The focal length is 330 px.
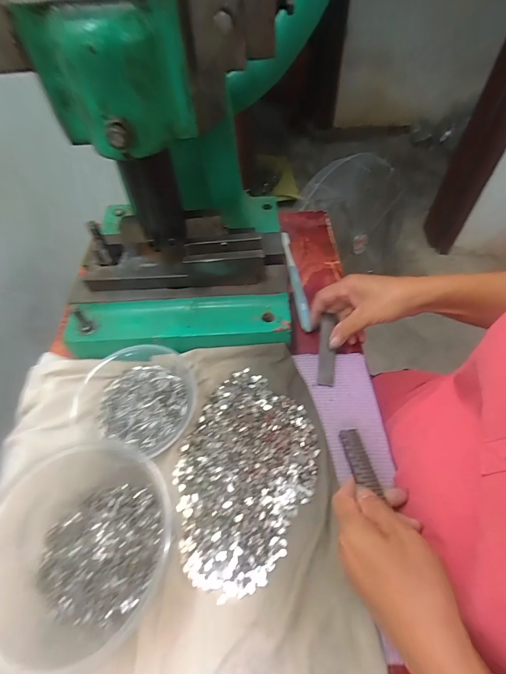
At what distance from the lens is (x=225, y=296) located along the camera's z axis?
38.2 centimetres

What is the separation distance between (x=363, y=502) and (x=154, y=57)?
0.36 m

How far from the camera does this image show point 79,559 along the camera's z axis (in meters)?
0.27

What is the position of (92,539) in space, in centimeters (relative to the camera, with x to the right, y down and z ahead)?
(-13.5, 17.1, 27.9)

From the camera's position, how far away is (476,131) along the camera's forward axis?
4.066 feet

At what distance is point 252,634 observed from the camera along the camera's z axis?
10.02 inches

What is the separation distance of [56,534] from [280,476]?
0.20 m

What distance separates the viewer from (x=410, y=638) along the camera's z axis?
19.1 centimetres

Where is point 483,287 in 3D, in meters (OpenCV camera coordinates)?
(0.248, -0.054, 0.357)

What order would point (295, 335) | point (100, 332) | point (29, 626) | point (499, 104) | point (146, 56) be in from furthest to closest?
point (499, 104)
point (295, 335)
point (100, 332)
point (29, 626)
point (146, 56)

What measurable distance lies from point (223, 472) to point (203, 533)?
0.05m

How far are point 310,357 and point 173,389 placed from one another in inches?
6.48

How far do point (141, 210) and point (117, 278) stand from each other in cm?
9.0

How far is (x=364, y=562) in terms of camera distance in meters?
0.22

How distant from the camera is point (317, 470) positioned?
0.32 m

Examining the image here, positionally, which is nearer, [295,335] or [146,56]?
[146,56]

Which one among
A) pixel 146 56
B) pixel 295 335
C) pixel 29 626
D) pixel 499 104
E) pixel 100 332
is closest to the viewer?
pixel 146 56

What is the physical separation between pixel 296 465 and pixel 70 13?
0.38 m

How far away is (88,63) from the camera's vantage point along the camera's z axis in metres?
0.21

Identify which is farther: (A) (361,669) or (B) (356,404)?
(B) (356,404)

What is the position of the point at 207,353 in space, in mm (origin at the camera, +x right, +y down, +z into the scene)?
(-52, 19, 380)

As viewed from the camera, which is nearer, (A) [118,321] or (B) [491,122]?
(A) [118,321]

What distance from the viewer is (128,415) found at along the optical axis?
1.109ft
